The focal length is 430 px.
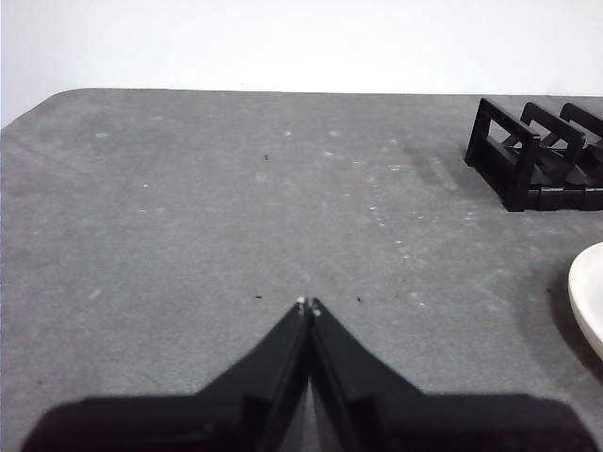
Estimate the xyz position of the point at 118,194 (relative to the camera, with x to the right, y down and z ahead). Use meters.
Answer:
(-0.187, -0.032, 0.422)

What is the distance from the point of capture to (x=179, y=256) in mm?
342

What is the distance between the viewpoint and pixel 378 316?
29.4cm

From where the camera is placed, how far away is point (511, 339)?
0.281 m

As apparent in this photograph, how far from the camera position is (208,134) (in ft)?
1.855

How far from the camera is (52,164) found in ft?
1.550

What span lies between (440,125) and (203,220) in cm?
39.6

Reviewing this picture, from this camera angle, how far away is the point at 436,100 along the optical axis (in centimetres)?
72.6

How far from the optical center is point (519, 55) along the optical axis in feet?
2.416

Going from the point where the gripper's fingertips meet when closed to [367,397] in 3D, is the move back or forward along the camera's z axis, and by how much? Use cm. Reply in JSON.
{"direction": "back", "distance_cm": 7.2}

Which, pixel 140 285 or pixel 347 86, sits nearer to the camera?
pixel 140 285

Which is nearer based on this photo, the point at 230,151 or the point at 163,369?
the point at 163,369

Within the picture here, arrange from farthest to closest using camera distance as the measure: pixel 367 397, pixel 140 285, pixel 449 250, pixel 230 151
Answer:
pixel 230 151, pixel 449 250, pixel 140 285, pixel 367 397

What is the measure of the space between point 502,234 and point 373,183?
140 mm

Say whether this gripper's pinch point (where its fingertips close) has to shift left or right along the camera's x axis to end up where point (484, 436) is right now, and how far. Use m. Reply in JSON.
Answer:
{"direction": "right", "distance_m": 0.021}

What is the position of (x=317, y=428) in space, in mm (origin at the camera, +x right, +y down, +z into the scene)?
(4, 106, 225)

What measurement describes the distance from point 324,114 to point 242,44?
18.7 centimetres

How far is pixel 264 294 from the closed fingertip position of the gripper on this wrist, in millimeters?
181

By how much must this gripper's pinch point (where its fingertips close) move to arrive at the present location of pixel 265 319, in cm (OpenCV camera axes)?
(-2.9, 3.6, 15.5)

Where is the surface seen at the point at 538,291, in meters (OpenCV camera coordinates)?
(0.172, 0.049, 0.323)

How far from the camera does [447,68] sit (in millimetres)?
742

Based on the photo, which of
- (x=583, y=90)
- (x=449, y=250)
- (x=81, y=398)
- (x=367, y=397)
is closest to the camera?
(x=367, y=397)

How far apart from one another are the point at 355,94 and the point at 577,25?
381mm

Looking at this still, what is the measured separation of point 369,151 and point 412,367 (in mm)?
331

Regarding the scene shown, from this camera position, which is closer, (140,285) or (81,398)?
(81,398)

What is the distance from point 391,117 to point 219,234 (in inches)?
15.14

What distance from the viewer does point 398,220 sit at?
0.400m
